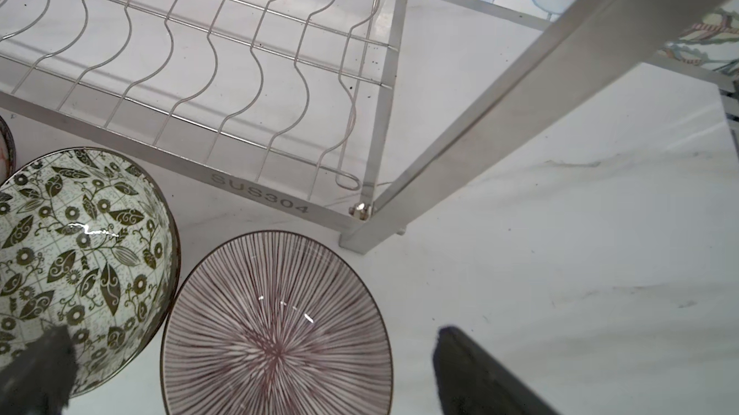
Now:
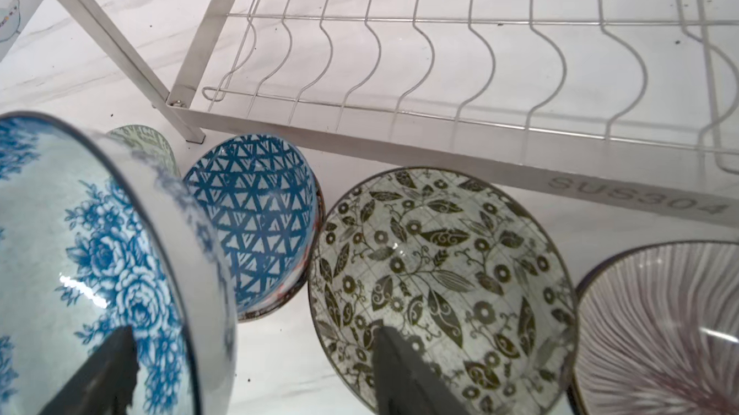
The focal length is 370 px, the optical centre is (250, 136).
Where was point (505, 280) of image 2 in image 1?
[159, 256]
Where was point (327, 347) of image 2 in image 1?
out of view
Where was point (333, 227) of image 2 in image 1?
[7, 197]
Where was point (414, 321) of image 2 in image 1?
[84, 292]
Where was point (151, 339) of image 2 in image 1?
out of view
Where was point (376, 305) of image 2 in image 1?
[52, 277]
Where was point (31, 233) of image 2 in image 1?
out of view
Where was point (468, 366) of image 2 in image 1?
[111, 330]
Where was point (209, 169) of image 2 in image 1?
out of view
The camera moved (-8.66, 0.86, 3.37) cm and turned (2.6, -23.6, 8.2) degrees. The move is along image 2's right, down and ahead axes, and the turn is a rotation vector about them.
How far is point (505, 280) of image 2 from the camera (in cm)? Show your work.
In image 1: (159, 256)
Lens distortion: small, but non-square pixels can throw off triangulation
Depth by eye: about 19.7 cm
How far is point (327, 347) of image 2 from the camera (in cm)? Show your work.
In image 1: out of view, so can't triangulate
Depth by eye: about 19.1 cm
